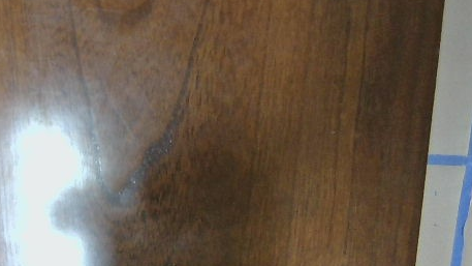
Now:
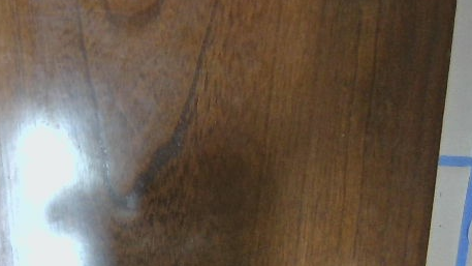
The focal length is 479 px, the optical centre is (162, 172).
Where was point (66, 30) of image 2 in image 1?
[59, 28]
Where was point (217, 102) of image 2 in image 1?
[208, 100]
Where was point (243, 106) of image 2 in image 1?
[234, 103]
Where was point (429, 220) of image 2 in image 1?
[418, 217]
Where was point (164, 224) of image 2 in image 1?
[157, 220]
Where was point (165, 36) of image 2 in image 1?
[157, 34]
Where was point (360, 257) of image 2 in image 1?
[351, 253]
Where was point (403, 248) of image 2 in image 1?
[393, 244]
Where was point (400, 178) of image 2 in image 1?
[389, 174]
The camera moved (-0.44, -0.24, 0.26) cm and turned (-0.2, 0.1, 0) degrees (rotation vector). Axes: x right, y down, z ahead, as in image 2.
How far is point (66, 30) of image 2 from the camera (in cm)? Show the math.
In image 1: (59, 28)
Lens distortion: small
Without the rotation = (59, 28) rotated by (0.2, -0.1, 0) degrees = (58, 26)
Shift in x = 58 − 66 = -8 px, too small to triangulate
Depth ≈ 23.1 cm
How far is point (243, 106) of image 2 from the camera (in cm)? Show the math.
In image 1: (234, 103)
Lens distortion: small
Without the rotation = (234, 103) rotated by (0.2, -0.1, 0) degrees = (233, 101)
Shift in x = 233 − 243 = -10 px
Pixels from centre = 233 − 162 = 71 px
Depth = (focal length × move right − pixels from centre × move ahead) / shift = (479 × (-0.44) − 71 × 0.26) / (-10) = (-210.76 − 18.46) / (-10) = -229.22 / (-10) = 22.9 cm
